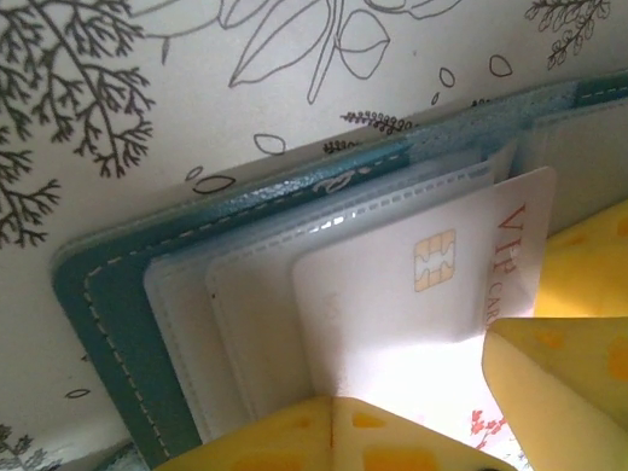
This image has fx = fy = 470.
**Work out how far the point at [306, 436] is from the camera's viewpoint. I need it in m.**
0.074 m.

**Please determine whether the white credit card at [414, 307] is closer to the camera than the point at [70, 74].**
No

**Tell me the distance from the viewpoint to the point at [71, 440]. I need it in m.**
The camera is 0.077 m from the point at [71, 440].

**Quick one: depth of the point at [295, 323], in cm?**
Looks like 8.3 cm.

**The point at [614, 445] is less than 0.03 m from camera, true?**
No

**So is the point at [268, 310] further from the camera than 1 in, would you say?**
Yes

